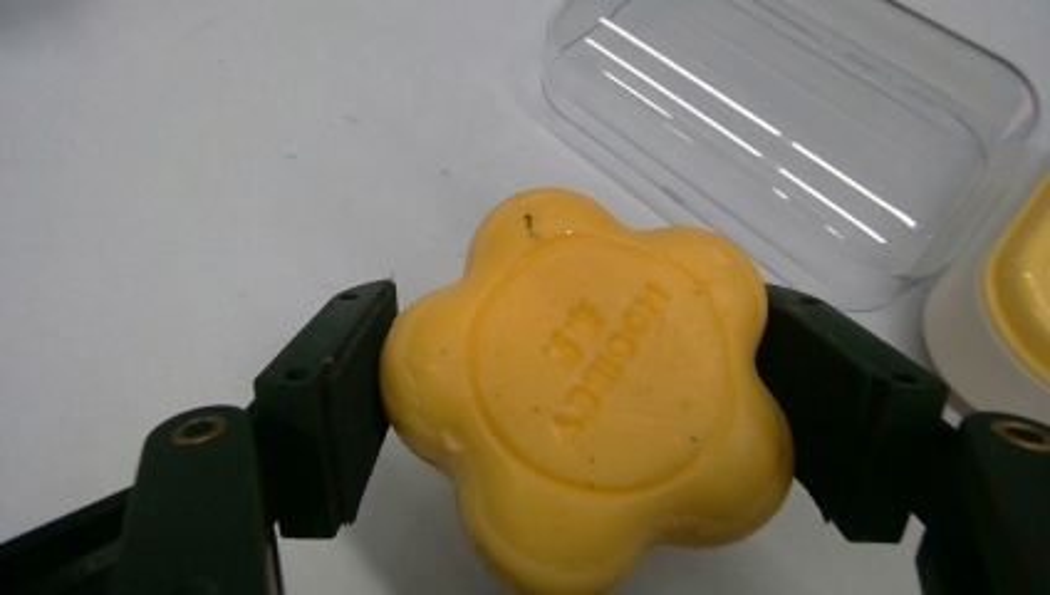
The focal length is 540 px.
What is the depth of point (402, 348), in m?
0.077
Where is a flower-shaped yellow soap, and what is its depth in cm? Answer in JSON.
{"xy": [573, 390], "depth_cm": 7.1}
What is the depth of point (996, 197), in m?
0.163
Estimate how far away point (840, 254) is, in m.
0.154
